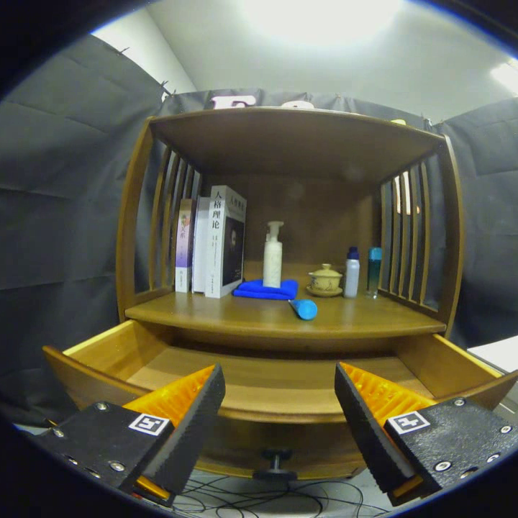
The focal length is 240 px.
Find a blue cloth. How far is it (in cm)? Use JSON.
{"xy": [250, 290], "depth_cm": 50.7}
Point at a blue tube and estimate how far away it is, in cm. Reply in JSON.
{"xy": [304, 306], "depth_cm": 35.2}
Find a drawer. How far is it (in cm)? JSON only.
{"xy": [279, 409], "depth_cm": 26.4}
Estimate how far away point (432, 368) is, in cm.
28.1
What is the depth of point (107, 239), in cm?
78.0
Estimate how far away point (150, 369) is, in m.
0.31
